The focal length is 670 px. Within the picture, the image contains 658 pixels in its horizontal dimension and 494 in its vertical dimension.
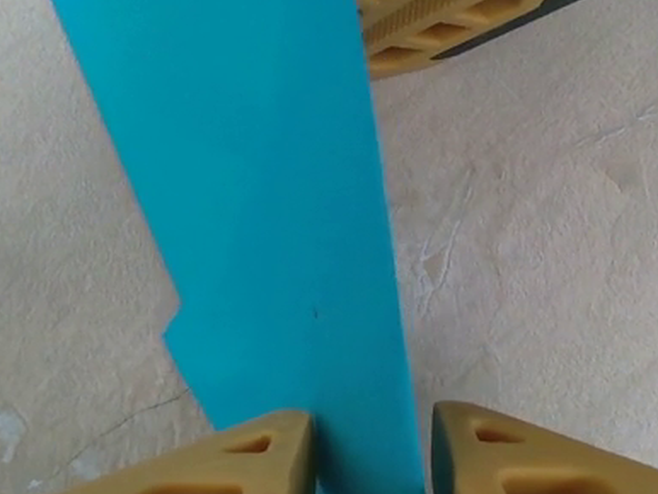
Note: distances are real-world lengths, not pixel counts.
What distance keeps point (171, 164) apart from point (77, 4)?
0.047 meters

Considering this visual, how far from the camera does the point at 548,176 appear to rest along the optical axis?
131mm

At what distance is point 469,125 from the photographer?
0.443 ft

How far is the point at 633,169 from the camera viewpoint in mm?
130

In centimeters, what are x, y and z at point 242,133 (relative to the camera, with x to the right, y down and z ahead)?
(-1.2, -1.6, 9.4)

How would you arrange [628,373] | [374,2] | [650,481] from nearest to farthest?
[650,481] < [374,2] < [628,373]

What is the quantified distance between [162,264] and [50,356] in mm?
26

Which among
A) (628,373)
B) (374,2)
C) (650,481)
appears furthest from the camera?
(628,373)

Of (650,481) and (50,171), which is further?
(50,171)

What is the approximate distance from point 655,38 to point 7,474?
0.154 m

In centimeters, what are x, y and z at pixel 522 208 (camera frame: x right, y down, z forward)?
(3.8, -0.8, 13.0)

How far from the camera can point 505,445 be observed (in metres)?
0.078

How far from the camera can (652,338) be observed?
4.78 inches

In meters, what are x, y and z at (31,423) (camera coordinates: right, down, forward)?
(-0.053, 0.032, 0.125)

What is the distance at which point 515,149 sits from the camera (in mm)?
133

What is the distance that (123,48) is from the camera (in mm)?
122

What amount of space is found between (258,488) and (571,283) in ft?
0.255

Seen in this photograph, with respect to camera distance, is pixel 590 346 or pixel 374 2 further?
pixel 590 346

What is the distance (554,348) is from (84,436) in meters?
0.087

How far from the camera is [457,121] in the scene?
135 millimetres

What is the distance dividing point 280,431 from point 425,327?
47 mm

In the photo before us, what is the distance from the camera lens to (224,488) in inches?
2.92

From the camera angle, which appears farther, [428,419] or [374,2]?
[428,419]
